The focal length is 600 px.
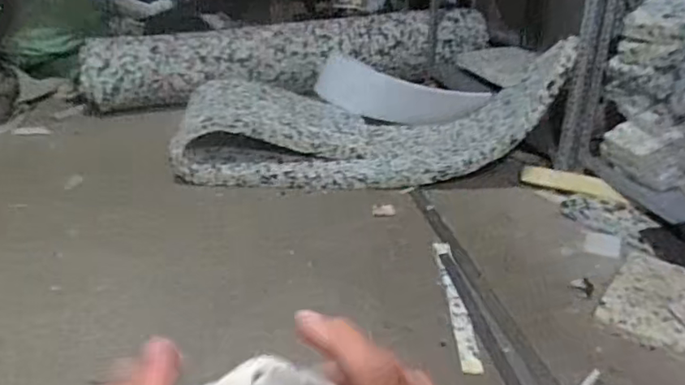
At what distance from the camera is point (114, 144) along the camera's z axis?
212.3 centimetres

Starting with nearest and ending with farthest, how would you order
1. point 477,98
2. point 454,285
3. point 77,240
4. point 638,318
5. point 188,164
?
point 638,318 < point 454,285 < point 77,240 < point 188,164 < point 477,98

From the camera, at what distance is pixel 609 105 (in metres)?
1.620

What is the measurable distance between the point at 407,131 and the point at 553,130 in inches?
20.83

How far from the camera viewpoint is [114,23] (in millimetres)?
2612

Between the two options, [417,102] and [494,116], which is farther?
[417,102]

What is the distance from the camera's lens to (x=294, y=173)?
71.51 inches

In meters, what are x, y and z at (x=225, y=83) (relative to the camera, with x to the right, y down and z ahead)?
(-0.406, -0.378, 2.070)

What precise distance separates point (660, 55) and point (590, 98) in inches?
10.70

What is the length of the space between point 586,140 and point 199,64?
1.426 meters

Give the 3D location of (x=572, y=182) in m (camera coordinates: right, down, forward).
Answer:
(0.673, -0.030, 1.748)

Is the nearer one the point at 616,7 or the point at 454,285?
the point at 454,285

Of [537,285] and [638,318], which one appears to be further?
[537,285]

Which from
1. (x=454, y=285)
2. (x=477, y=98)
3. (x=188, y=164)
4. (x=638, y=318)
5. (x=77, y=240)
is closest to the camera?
(x=638, y=318)

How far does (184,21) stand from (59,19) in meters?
0.543

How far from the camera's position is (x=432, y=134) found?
2.030 metres

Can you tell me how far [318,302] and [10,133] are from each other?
1494 millimetres

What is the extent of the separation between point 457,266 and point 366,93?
3.525 ft

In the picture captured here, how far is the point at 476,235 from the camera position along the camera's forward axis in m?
1.574

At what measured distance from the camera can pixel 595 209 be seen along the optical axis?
1.593 metres

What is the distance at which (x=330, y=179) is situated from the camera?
1798mm

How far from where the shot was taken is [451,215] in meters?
1.653

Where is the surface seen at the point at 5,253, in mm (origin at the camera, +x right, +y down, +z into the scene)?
(-818, 149, 1448)
